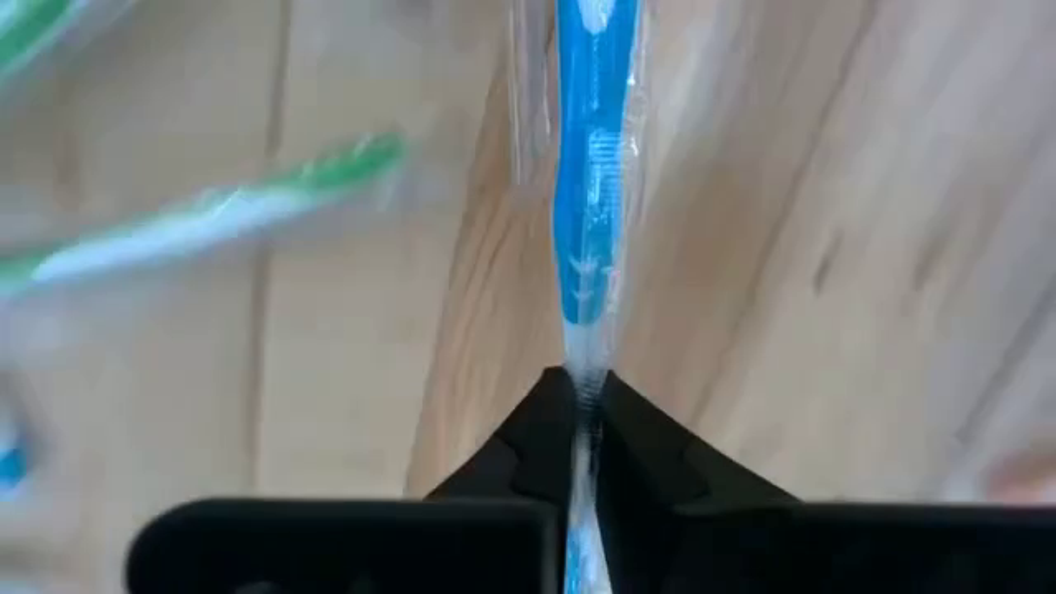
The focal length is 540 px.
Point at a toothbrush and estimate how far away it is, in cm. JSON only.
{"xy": [228, 212], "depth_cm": 12.1}
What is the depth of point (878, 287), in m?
0.14
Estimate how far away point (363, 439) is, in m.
0.15
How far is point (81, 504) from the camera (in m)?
0.16
